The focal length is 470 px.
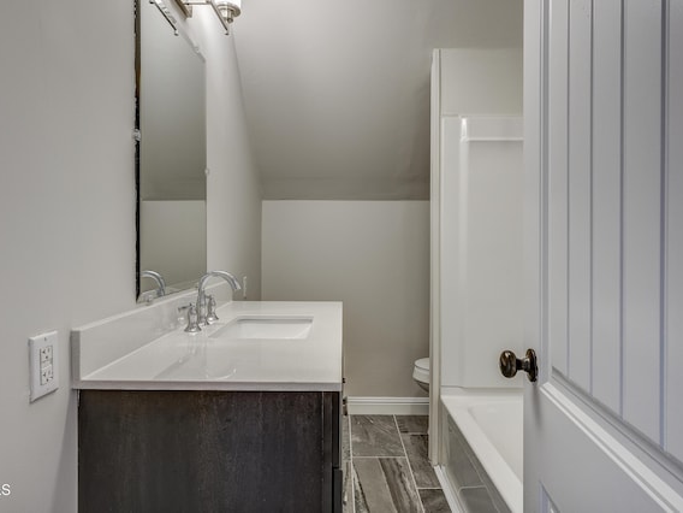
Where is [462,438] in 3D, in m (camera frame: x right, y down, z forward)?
(0.55, 0.83, 2.17)

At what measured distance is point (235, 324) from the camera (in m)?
1.97

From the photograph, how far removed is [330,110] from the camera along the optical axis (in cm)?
288

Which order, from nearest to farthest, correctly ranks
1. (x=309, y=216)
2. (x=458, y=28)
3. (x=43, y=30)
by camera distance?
(x=43, y=30) → (x=458, y=28) → (x=309, y=216)

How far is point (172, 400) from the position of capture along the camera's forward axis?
1038 millimetres

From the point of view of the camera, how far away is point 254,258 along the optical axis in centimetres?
314

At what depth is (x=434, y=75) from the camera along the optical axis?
2.56m

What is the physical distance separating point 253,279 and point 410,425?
1412 mm

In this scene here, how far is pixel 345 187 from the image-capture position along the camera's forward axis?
3331mm

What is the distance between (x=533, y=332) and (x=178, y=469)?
826mm

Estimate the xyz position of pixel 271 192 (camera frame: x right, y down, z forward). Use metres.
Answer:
(-0.50, -0.46, 3.35)

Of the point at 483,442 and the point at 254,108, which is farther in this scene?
the point at 254,108

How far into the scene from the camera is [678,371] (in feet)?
1.82

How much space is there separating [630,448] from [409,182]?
2.74m

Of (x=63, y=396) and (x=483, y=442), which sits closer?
(x=63, y=396)

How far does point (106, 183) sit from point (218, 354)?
21.1 inches

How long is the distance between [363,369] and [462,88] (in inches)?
77.7

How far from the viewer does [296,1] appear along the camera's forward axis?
2443 mm

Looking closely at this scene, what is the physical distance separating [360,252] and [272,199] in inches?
28.9

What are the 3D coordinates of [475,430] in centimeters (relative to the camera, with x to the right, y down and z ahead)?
(61, 79, 218)

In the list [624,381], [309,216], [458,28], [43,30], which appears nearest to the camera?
[624,381]

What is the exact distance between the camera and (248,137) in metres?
2.97

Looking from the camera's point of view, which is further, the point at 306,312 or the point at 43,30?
the point at 306,312
